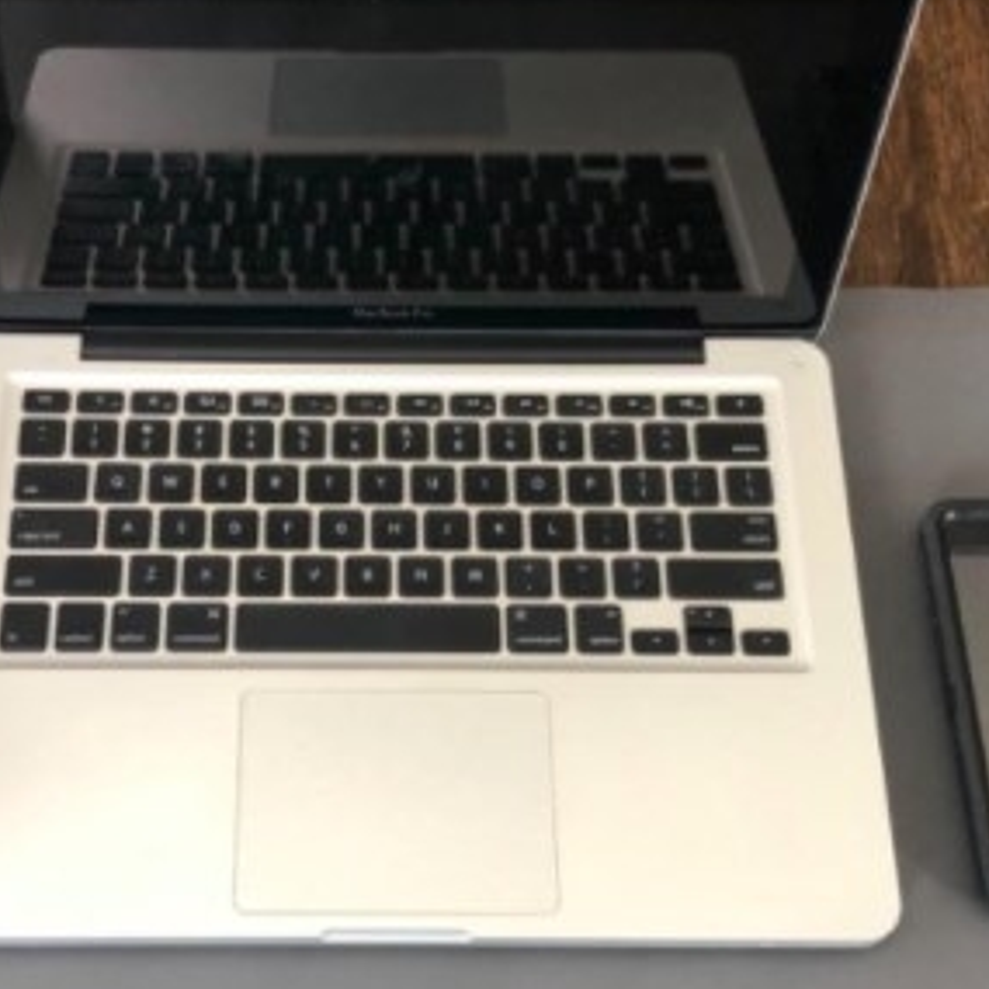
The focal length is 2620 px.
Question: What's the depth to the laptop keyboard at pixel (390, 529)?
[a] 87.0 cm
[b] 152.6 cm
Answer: a

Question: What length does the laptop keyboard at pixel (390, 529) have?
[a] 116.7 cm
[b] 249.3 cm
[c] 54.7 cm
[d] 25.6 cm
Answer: d

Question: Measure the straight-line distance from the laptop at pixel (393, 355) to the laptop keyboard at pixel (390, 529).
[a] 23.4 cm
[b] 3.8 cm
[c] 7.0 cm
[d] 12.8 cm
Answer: c

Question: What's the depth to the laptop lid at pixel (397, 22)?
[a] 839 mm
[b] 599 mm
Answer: a

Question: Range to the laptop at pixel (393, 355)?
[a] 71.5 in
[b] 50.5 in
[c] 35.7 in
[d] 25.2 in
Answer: c

